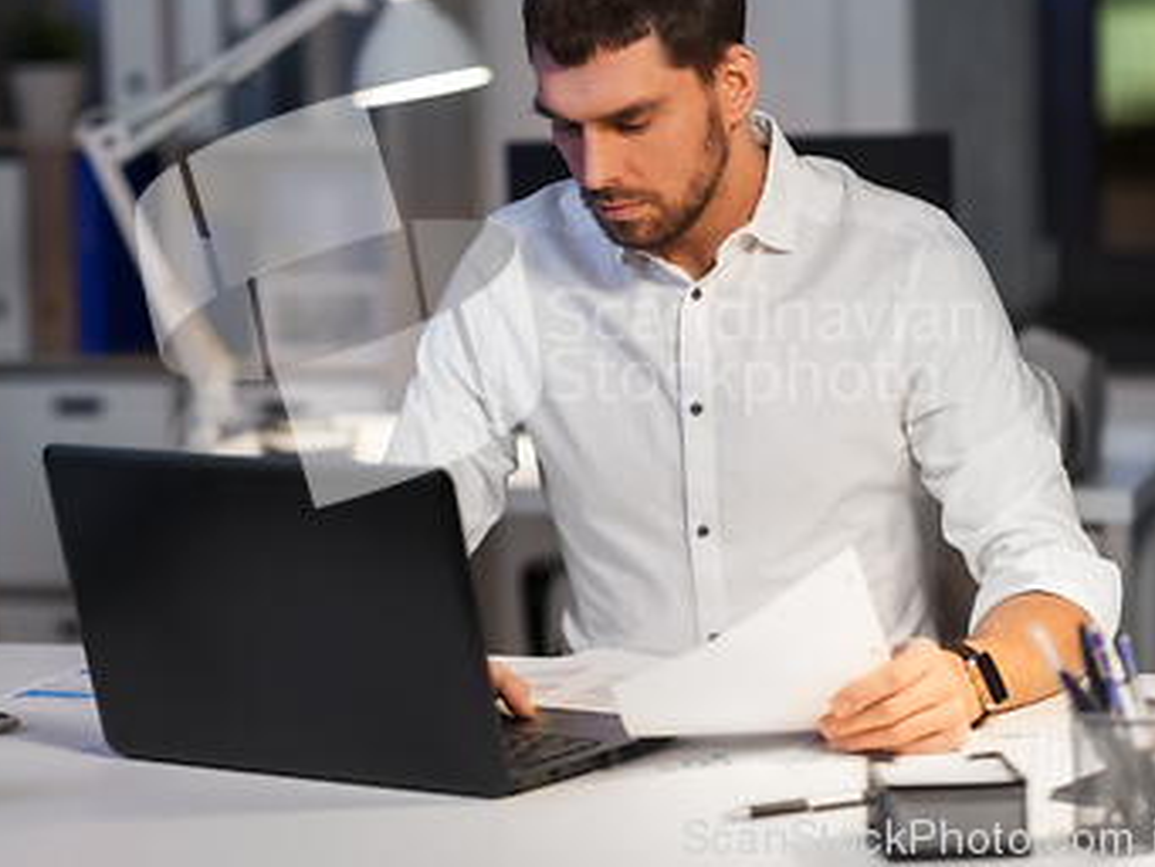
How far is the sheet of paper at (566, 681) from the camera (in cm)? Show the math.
Edges: (492, 657), (649, 668)
Actual size parallel to the image plane ≈ 12.4 cm
Size in pixels = √((649 - 492)² + (668 - 657)²) = 157 px
Focal length ≈ 3930 px
Depth = focal length × actual size / size in pixels = 3930 × 12.4 / 157 = 310.4 cm
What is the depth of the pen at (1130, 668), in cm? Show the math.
Edges: (1121, 631), (1141, 715)
Actual size parallel to the image plane ≈ 6.1 cm
Size in pixels = √((1141 - 1121)² + (715 - 631)²) = 86 px
Depth = focal length × actual size / size in pixels = 3930 × 6.1 / 86 = 278.8 cm
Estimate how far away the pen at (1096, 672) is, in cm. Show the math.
Edges: (1087, 624), (1105, 711)
Actual size parallel to the image plane ≈ 6.1 cm
Size in pixels = √((1105 - 1087)² + (711 - 624)²) = 89 px
Depth = focal length × actual size / size in pixels = 3930 × 6.1 / 89 = 269.4 cm
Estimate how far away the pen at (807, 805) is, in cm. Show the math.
Edges: (730, 815), (866, 800)
Actual size parallel to the image plane ≈ 9.6 cm
Size in pixels = √((866 - 730)² + (815 - 800)²) = 137 px
Depth = focal length × actual size / size in pixels = 3930 × 9.6 / 137 = 275.4 cm
